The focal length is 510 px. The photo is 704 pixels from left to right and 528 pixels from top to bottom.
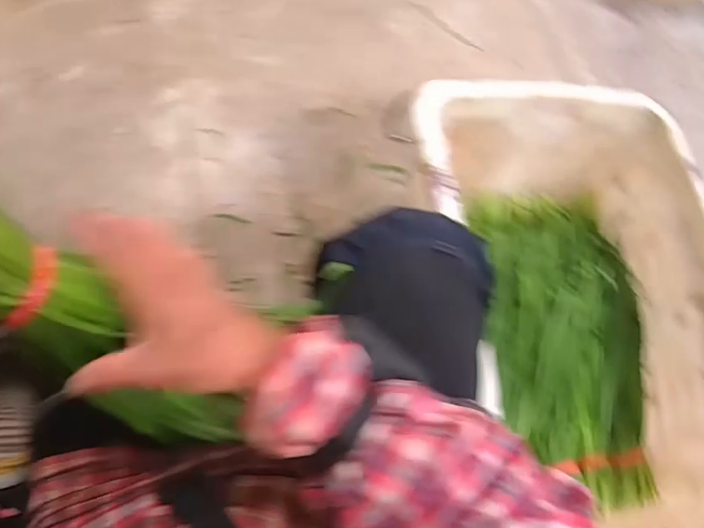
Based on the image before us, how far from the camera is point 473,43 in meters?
1.108

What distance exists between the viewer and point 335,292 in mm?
493

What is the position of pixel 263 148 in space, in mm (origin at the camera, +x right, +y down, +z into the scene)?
(-172, -232, 1000)

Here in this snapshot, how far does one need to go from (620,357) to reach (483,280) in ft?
1.496

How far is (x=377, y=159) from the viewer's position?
3.250ft

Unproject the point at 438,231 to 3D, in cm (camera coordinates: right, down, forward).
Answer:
(8.4, -3.2, 49.2)

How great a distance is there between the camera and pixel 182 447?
398 mm

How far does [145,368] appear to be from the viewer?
0.275 meters

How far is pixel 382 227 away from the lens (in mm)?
492

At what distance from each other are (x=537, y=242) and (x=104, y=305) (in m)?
0.716

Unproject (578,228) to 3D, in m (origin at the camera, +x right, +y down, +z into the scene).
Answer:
(0.395, -0.069, 0.828)

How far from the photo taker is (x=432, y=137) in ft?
2.041

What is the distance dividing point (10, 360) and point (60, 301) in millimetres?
73

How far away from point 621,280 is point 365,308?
22.57 inches

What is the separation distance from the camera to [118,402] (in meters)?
0.350

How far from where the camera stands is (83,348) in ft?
0.981

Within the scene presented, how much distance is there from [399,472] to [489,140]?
0.646 m
